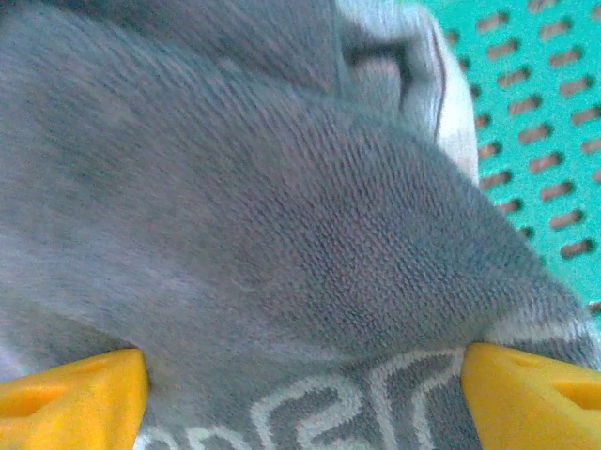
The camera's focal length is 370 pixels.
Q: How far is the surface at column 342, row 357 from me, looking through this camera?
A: About 84 millimeters.
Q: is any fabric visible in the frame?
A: Yes, it fills most of it
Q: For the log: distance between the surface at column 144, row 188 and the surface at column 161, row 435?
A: About 70 millimeters.
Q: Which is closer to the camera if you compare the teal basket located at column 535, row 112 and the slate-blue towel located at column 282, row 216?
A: The slate-blue towel.
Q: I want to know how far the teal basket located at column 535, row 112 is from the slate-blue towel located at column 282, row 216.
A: About 89 millimeters.
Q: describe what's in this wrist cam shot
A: A close-up of a grey towel with a pale woven pattern along the bottom, between two yellow gripper fingers, with a perforated green plastic surface at the top right.
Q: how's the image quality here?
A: Soft and grainy, a bit blurry
